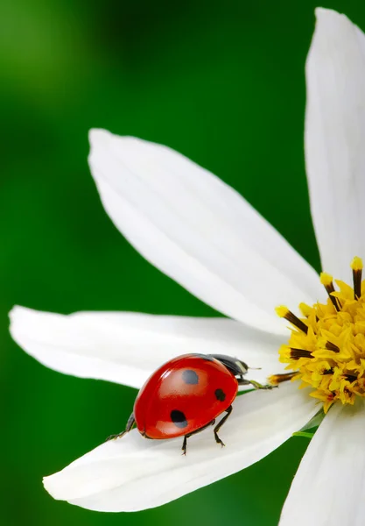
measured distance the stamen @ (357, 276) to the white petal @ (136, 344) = 0.5 inches
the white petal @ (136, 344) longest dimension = 0.6 inches
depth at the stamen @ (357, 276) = 2.6 inches
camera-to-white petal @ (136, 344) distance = 2.7 inches
